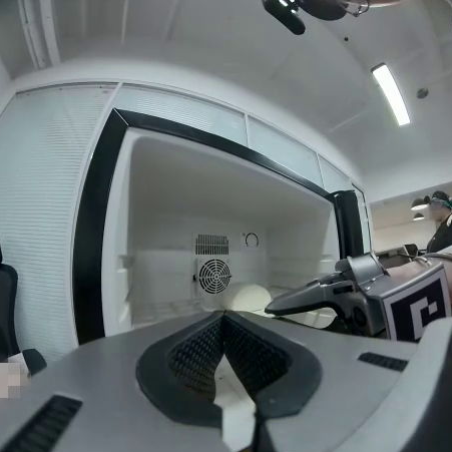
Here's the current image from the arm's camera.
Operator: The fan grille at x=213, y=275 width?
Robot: 7.8 cm
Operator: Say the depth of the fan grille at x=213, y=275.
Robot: 33.9 cm
